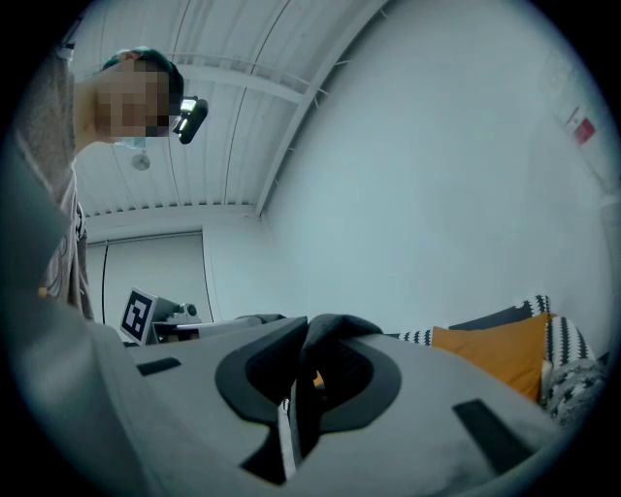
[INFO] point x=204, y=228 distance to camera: 196 centimetres
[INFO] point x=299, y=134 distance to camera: 153 centimetres
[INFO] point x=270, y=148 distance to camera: 164 centimetres
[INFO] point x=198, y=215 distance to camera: 195 centimetres
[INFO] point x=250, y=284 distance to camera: 197 centimetres
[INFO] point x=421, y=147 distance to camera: 60 centimetres
